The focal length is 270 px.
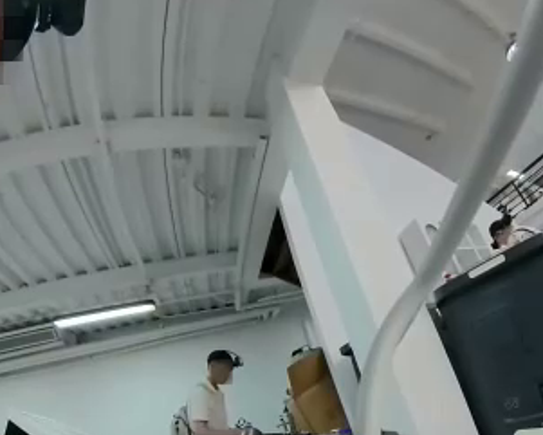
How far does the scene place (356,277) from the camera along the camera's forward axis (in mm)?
841

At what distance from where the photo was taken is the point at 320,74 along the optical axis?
60.82 inches

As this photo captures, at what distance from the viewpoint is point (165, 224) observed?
8.864 feet

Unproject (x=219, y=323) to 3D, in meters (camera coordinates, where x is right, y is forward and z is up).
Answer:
(-0.831, 3.971, -1.504)

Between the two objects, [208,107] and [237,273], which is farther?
[237,273]

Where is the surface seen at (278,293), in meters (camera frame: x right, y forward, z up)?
(0.075, 4.077, -1.114)

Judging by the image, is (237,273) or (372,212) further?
(237,273)

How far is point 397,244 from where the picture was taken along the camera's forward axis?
952 millimetres

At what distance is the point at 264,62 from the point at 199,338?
359.2cm

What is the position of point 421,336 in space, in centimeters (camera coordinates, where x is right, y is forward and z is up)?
(46.9, 72.5, -37.3)

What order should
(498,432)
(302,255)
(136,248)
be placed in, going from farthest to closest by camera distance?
(136,248), (302,255), (498,432)

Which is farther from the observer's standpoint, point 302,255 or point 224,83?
point 302,255

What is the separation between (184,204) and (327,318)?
5.258 feet

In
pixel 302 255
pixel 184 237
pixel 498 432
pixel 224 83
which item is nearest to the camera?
pixel 498 432

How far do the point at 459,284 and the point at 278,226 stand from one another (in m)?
2.183

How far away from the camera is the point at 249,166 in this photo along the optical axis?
7.783ft

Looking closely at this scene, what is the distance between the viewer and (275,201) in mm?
2404

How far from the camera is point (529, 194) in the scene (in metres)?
3.998

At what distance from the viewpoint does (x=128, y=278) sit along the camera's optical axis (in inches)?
117.41

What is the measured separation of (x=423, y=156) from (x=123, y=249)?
625.1 cm

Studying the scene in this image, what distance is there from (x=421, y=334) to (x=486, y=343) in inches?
9.03

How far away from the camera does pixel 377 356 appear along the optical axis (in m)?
0.090

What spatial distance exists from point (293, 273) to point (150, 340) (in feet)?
7.596
